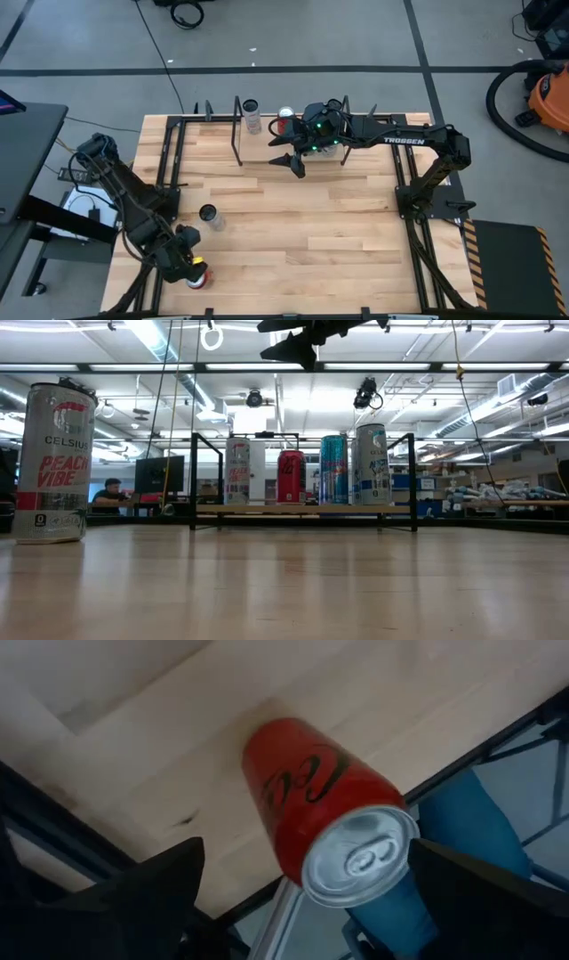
the red can located at (306, 795) vertical displacement from end effector boresight, wrist camera:
13 mm up
jaw tips to the red can located at (306, 795) forward along the gripper's pointing direction:
29 mm
